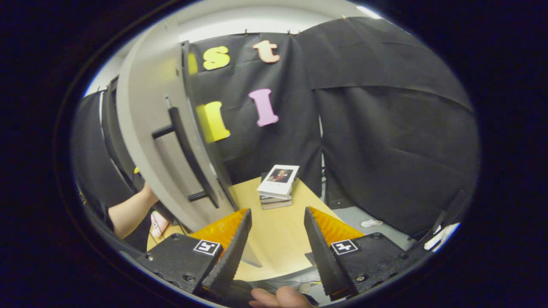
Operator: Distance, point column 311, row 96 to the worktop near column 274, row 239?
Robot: approx. 117.8 cm
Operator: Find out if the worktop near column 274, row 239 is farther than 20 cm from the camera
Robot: yes
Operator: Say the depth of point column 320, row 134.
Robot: approx. 118.0 cm
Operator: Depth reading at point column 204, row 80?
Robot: approx. 75.6 cm
